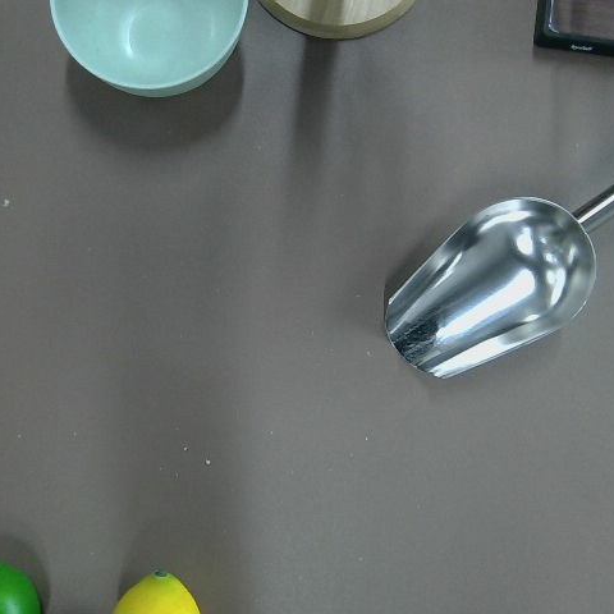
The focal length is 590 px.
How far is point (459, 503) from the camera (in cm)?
43.6
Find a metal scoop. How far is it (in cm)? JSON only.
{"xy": [511, 275], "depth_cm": 41.9}
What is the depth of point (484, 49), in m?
0.457
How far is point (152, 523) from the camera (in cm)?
43.5
